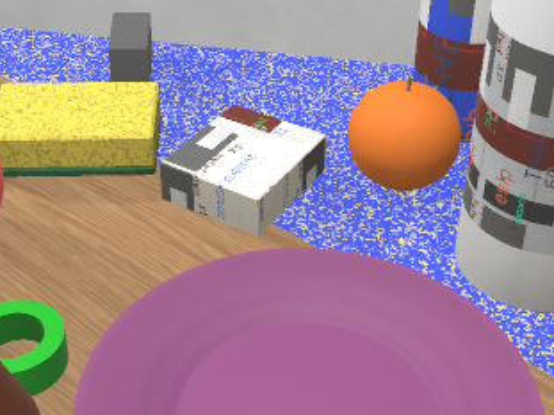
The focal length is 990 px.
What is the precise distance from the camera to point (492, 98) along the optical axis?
19.54 inches

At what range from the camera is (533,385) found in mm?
476

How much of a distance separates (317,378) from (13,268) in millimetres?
190

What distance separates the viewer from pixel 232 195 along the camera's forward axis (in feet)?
1.904

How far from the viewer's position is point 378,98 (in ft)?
1.979

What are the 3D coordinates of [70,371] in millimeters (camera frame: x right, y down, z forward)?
(-104, 82, 502)

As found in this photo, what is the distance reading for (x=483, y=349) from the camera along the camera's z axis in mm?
498

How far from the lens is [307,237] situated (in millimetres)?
593

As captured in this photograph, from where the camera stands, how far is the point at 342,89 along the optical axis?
2.398ft

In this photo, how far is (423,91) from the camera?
23.80 inches

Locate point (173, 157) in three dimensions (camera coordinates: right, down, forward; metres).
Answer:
(-0.063, -0.030, 0.604)

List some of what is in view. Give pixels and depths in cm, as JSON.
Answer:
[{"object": "block", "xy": [130, 47], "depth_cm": 71.0}]
